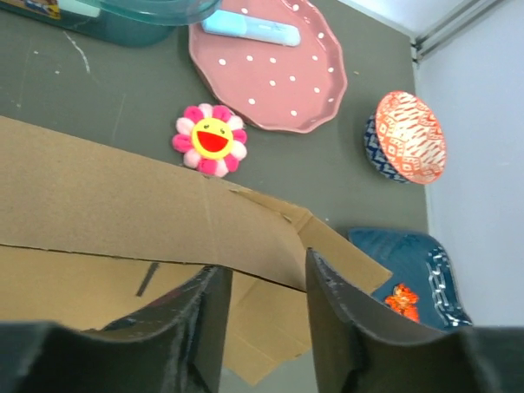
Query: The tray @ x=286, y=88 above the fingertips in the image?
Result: Yes.
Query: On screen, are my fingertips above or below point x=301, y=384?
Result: The fingertips appear above point x=301, y=384 in the picture.
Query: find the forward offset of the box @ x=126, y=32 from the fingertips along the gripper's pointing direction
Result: Estimated 22.7 centimetres.
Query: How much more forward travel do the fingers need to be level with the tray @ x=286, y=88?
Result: Around 27.5 centimetres forward.
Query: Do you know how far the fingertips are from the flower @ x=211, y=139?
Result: 20.0 centimetres in a straight line.
